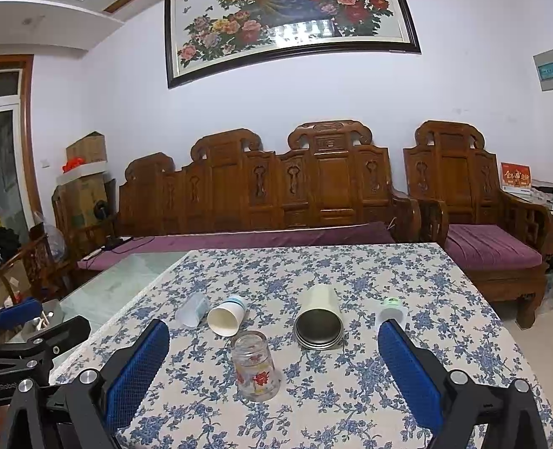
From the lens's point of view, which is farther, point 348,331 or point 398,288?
point 398,288

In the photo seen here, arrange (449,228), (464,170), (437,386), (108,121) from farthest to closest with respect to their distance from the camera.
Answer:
(108,121), (464,170), (449,228), (437,386)

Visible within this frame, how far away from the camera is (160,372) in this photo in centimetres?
39.7

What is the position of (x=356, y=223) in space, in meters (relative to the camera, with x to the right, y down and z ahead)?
(0.481, -0.009, 1.515)

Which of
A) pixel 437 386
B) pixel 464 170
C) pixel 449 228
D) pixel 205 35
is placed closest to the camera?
pixel 437 386

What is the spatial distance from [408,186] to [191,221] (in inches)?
58.65

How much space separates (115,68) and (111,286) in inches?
85.35

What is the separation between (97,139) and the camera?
74.39 inches

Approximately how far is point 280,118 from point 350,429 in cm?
165.5

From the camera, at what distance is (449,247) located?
0.964 metres

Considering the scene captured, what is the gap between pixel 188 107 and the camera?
1.717 m

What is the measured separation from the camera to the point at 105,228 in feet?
5.968

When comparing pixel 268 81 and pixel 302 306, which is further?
pixel 268 81

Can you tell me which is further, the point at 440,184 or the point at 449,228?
the point at 440,184

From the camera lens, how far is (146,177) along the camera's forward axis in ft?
6.220

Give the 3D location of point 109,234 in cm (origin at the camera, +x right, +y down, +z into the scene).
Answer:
(-141.3, 5.4, 186.4)

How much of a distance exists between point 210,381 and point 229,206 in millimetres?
1414

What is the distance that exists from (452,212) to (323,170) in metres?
0.865

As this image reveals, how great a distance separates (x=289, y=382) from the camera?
36.7cm

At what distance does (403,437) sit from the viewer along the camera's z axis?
0.739 ft

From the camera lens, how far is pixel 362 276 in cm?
68.7

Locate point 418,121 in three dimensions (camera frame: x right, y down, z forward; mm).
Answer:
(897, -682, 1381)

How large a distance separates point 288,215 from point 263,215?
162 mm
